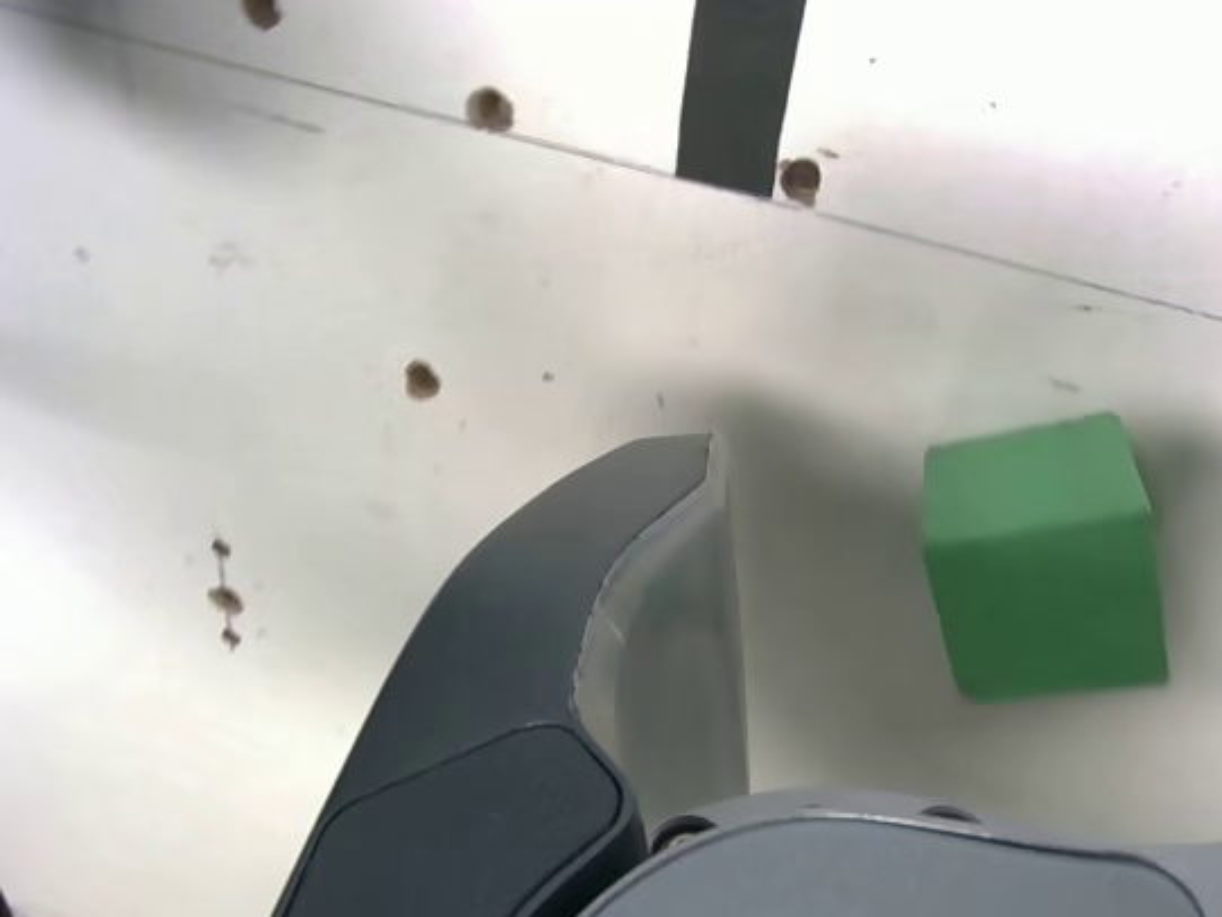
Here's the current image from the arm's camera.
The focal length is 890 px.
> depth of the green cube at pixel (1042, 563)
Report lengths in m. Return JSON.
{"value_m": 0.158}
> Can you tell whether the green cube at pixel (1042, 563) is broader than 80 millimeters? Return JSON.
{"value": false}
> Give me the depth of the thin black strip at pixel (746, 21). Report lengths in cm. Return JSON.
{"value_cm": 15.9}
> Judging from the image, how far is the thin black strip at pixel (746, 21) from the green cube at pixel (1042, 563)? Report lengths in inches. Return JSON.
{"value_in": 4.4}
